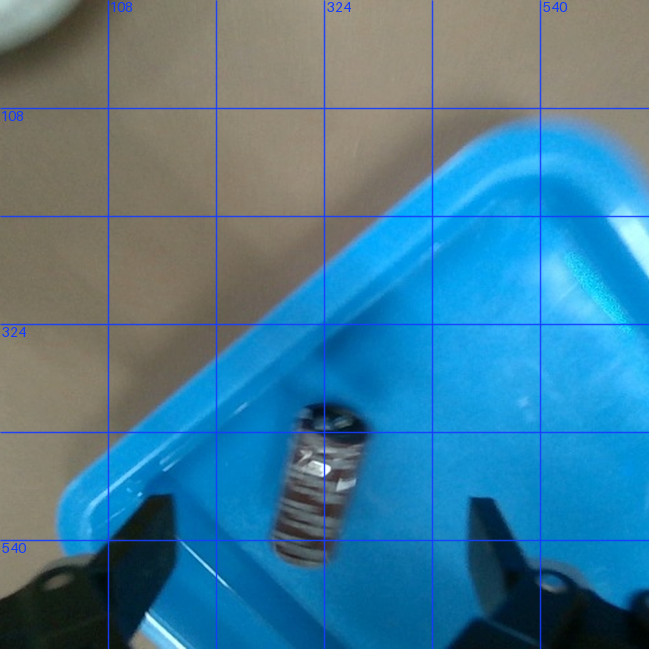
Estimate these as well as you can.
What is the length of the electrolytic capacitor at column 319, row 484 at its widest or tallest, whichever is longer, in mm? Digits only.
70
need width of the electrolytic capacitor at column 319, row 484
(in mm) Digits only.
27
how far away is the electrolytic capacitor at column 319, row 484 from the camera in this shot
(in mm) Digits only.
204
